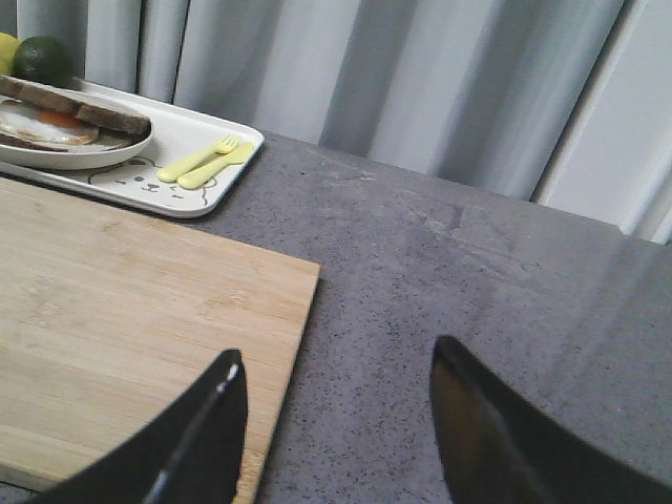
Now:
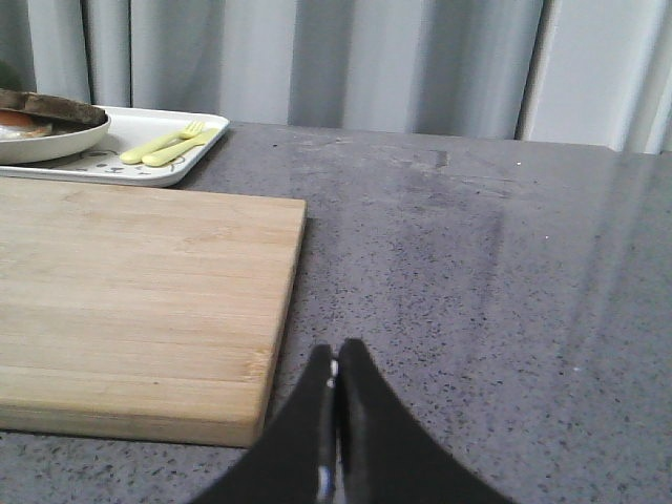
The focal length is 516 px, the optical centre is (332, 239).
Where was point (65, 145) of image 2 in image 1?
[109, 159]
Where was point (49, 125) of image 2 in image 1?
[96, 130]
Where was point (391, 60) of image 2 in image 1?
[429, 103]
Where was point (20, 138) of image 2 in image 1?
[68, 143]
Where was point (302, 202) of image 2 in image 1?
[317, 266]
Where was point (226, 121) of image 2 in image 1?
[261, 137]
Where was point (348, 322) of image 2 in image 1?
[335, 417]
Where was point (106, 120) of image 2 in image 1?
[149, 131]
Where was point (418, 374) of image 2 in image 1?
[385, 489]
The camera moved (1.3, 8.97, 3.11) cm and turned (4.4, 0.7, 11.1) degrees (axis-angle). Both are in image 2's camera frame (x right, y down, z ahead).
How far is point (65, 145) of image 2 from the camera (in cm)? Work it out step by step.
In image 1: (109, 159)
Lens distortion: small
Corrected for the turn = (109, 159) rotated by (-4.4, -0.7, -11.1) degrees = (95, 243)
Shift in y = 243 - 145 = 98 px
Pixels from centre = 243 - 239 = 4 px
Depth = (focal length · move down - pixels from centre · move ahead) / shift = (516 · 8.97 - 4 · 3.11) / 98 = (4628.52 - 12.44) / 98 = 4616.08 / 98 = 47.1 cm
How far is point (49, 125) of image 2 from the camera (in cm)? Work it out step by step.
In image 1: (96, 130)
Lens distortion: small
Corrected for the turn = (96, 130) rotated by (-4.4, -0.7, -11.1) degrees = (78, 218)
Shift in y = 218 - 125 = 93 px
Pixels from centre = 218 - 239 = -21 px
Depth = (focal length · move down - pixels from centre · move ahead) / shift = (516 · 8.97 - (-21) · 3.11) / 93 = (4628.52 - (-65.31)) / 93 = 4693.83 / 93 = 50.5 cm
